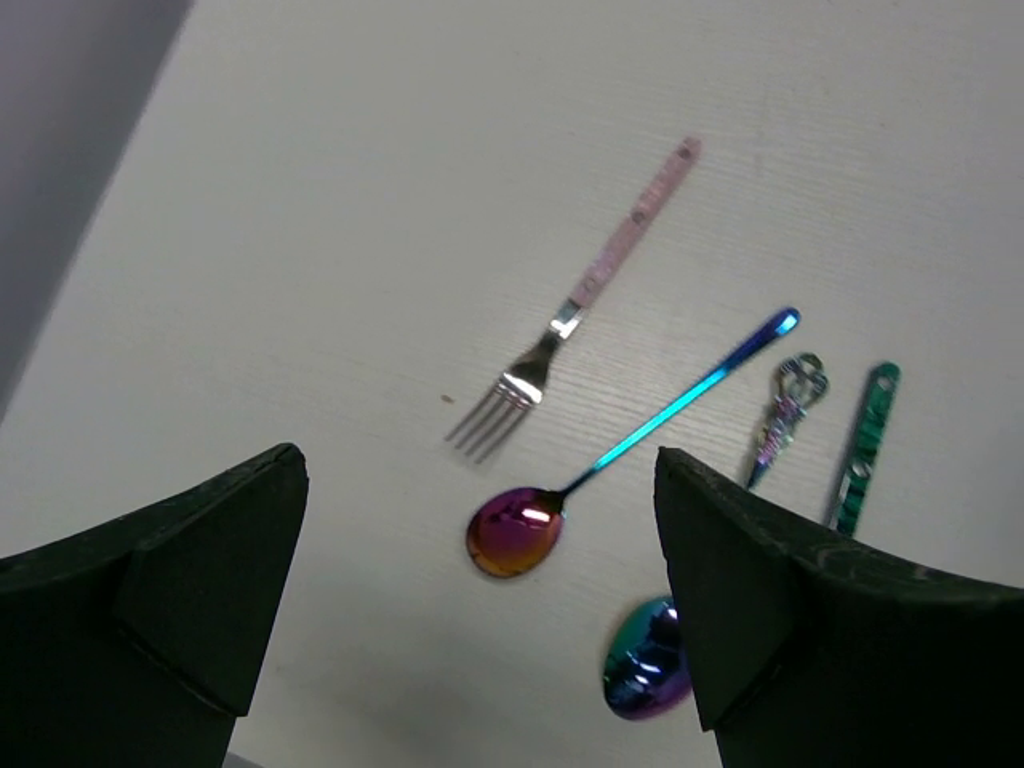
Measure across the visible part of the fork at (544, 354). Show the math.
Physical size ≈ 19.4 cm
Edge pixels: (465, 454), (684, 178)
Apparent size = √((684 - 465)² + (454 - 178)²) = 352 px
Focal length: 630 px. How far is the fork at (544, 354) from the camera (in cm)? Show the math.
Depth = focal length · physical size / apparent size = 630 · 19.4 / 352 = 34.7 cm
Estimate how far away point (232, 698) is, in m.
0.11
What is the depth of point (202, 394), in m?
0.36
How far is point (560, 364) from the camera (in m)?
0.34
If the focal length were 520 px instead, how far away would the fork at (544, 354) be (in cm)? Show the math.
Depth = focal length · physical size / apparent size = 520 · 19.4 / 352 = 28.7 cm
